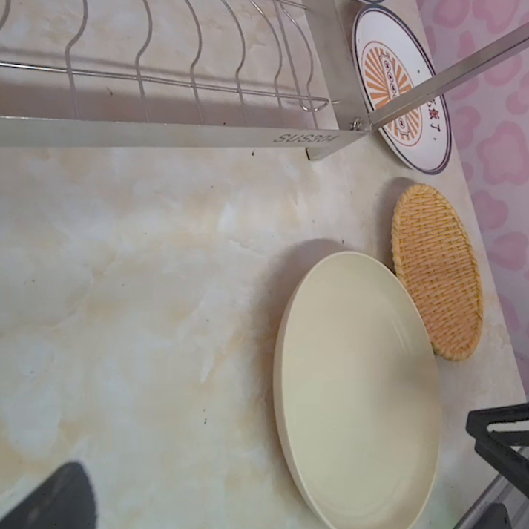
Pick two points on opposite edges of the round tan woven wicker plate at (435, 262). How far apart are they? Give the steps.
Real size ≈ 17.9 cm
Opposite edges: (408, 188), (469, 356)
Apparent size = sqrt((469 - 408)^2 + (356 - 188)^2) = 179 px
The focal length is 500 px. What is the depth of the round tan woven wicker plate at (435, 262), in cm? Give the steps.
Distance from the camera = focal length * real size / apparent size = 500 * 17.9 / 179 = 50.0 cm
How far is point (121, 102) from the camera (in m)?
0.314
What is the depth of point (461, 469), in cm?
49.4
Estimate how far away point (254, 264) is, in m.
0.362
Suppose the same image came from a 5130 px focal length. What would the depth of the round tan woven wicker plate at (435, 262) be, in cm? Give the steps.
Distance from the camera = focal length * real size / apparent size = 5130 * 17.9 / 179 = 513.0 cm
